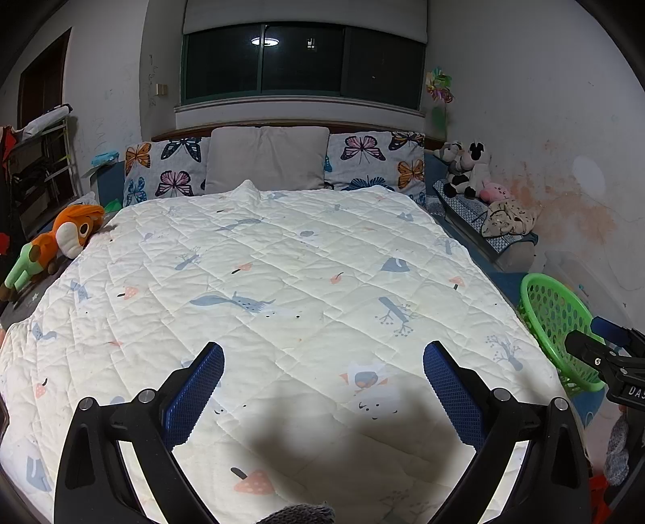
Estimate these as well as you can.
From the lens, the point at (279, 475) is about 5.4 inches away.
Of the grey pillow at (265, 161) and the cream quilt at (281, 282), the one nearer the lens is the cream quilt.
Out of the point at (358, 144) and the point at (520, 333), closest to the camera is the point at (520, 333).
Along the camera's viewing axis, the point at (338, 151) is 42.8 inches out.
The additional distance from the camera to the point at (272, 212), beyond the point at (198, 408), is 15.5 inches.
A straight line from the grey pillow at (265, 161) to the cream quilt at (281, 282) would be 36.5 inches long.
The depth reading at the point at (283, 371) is 8.3 inches.
